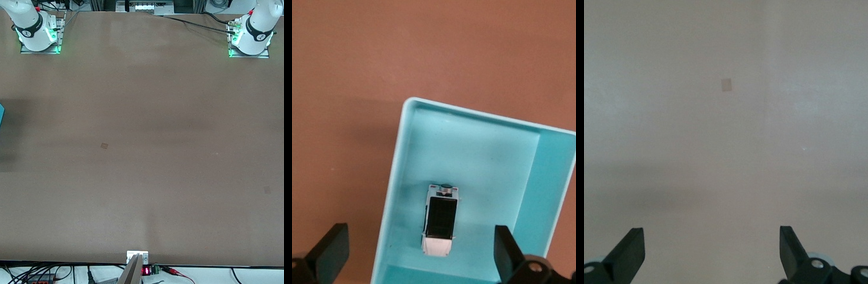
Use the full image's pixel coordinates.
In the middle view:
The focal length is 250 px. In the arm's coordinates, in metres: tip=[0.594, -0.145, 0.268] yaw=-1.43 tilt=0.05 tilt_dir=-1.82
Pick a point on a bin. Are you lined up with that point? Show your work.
Bin: at (551, 198)
Going straight down, the gripper lands at: (425, 155)
Offset right in the image ~ 0.185 m
Offset up in the image ~ -0.055 m
Image right, in the arm's axes = (cos(yaw), sin(yaw)) = (cos(-1.43), sin(-1.43)) = (0.140, -0.990)
Image up, in the arm's axes = (-sin(yaw), cos(yaw)) = (0.990, 0.140)
Move = offset right * image right + offset up * image up = 0.185 * (0.140, -0.990) + (-0.055) * (0.990, 0.140) = (-0.029, -0.191) m
New position = tip + move = (0.594, -0.145) + (-0.029, -0.191) = (0.565, -0.336) m
Distance to move = sqrt((-0.029)**2 + (-0.191)**2) = 0.193 m
Lined up (within 0.02 m)? 0.193 >= 0.02, so no
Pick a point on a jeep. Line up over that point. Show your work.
Jeep: at (440, 220)
Going straight down, the gripper lands at: (425, 155)
Offset right in the image ~ 0.022 m
Offset up in the image ~ -0.096 m
Image right, in the arm's axes = (cos(yaw), sin(yaw)) = (cos(-1.43), sin(-1.43)) = (0.140, -0.990)
Image up, in the arm's axes = (-sin(yaw), cos(yaw)) = (0.990, 0.140)
Move = offset right * image right + offset up * image up = 0.022 * (0.140, -0.990) + (-0.096) * (0.990, 0.140) = (-0.092, -0.035) m
New position = tip + move = (0.594, -0.145) + (-0.092, -0.035) = (0.502, -0.180) m
Distance to move = sqrt((-0.092)**2 + (-0.035)**2) = 0.098 m
Lined up to begin with (within 0.02 m)? 0.098 >= 0.02, so no
